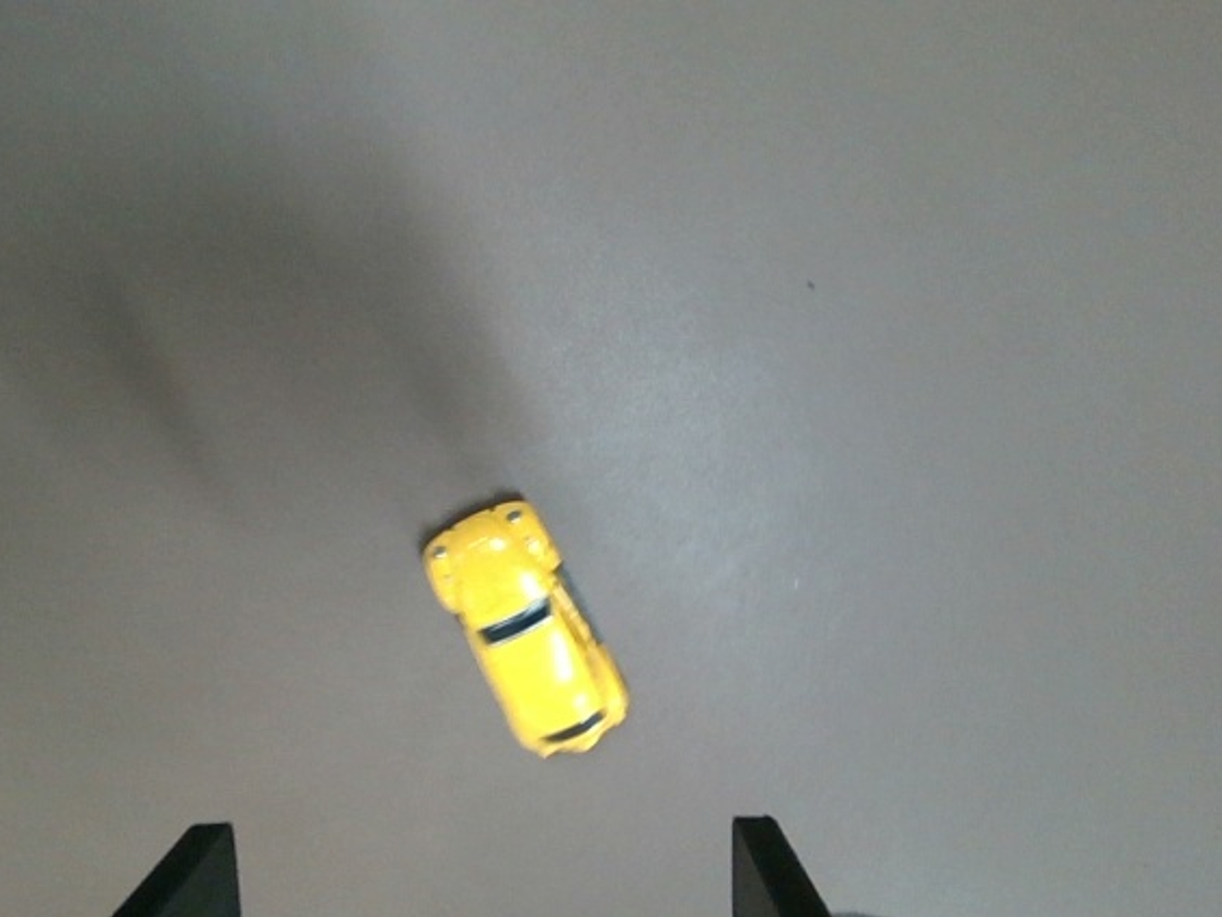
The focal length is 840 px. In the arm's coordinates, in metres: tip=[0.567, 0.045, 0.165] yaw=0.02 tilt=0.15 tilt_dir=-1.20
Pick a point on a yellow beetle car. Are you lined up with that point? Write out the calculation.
Yellow beetle car: at (497, 573)
Spot straight below the gripper: (488, 594)
Gap right in the picture ≈ 0.004 m
Gap up in the picture ≈ 0.008 m
Picture right, in the arm's axes = (cos(yaw), sin(yaw)) = (cos(0.02), sin(0.02)) = (1.000, 0.020)
Picture up, in the arm's axes = (-sin(yaw), cos(yaw)) = (-0.020, 1.000)
Move = gap right × picture right + gap up × picture up = 0.004 × (1.000, 0.020) + 0.008 × (-0.020, 1.000) = (0.004, 0.008) m
Target = tip + move = (0.567, 0.045) + (0.004, 0.008) = (0.571, 0.053) m
Distance to move = √(0.004² + 0.008²) = 0.009 m
Lined up (within 0.02 m)? 0.009 < 0.02, so yes
